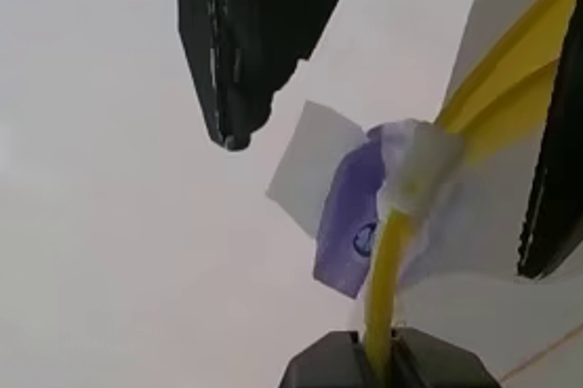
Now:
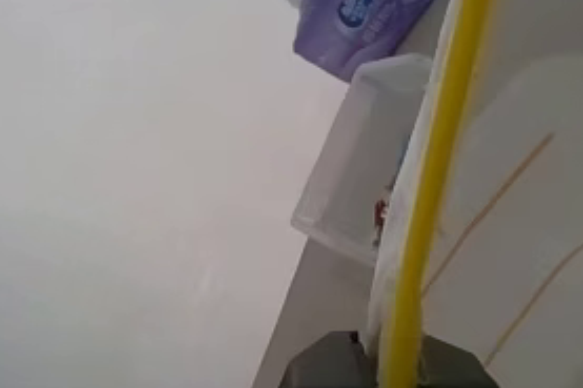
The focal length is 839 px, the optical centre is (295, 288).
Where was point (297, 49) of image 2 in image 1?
[316, 275]
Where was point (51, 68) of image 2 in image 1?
[91, 295]
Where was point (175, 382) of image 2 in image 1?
out of view
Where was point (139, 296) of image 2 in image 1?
out of view
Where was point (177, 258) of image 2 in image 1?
out of view
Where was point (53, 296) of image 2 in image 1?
out of view
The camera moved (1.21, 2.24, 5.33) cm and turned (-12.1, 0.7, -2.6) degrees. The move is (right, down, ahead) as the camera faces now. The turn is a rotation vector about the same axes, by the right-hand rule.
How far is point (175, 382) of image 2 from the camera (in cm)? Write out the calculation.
In image 1: out of view, so can't triangulate
Depth ≈ 83.4 cm
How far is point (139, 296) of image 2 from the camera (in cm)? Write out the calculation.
In image 1: out of view, so can't triangulate
Depth ≈ 82.1 cm
